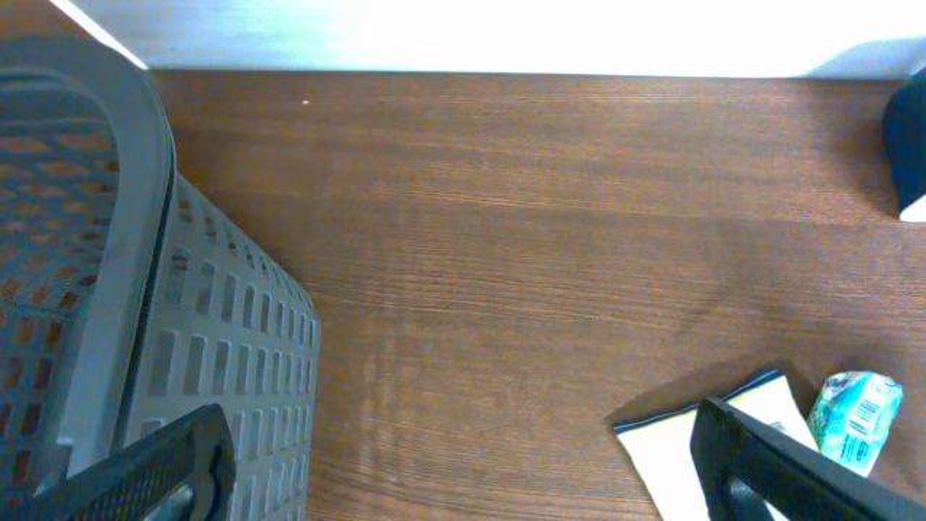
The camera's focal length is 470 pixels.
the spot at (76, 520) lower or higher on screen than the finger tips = lower
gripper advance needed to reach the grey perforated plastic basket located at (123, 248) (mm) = 82
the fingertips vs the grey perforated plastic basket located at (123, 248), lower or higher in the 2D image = lower
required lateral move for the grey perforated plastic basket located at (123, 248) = left
